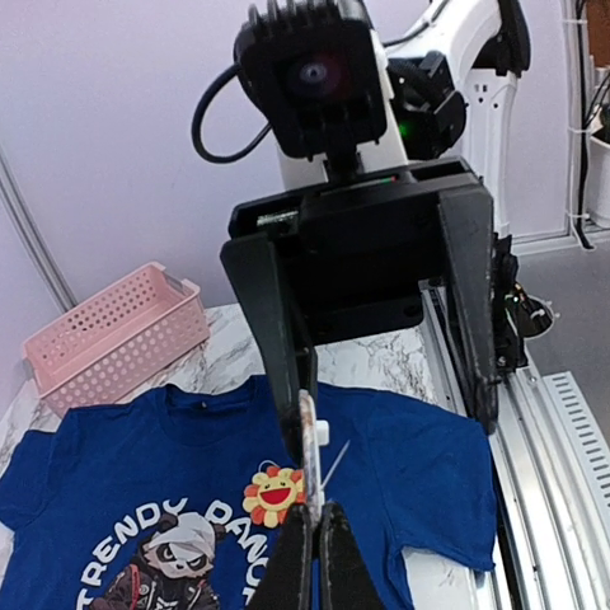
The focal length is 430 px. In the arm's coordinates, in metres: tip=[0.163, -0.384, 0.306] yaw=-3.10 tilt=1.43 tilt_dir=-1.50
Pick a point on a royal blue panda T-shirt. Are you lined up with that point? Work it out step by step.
Royal blue panda T-shirt: at (146, 507)
Spot straight below the gripper: (315, 521)
Error right in the image ≈ -0.250 m
Error up in the image ≈ 0.175 m
Image right, in the arm's axes = (cos(yaw), sin(yaw)) = (cos(-3.10), sin(-3.10)) = (-0.999, -0.042)
Image up, in the arm's axes = (-sin(yaw), cos(yaw)) = (0.042, -0.999)
Move = error right × image right + error up × image up = -0.250 × (-0.999, -0.042) + 0.175 × (0.042, -0.999) = (0.257, -0.164) m
Goal = tip + move = (0.163, -0.384) + (0.257, -0.164) = (0.420, -0.548) m
Distance to move = √(0.257² + (-0.164)²) = 0.305 m
Lined up (within 0.02 m)? 0.305 ≥ 0.02, so no
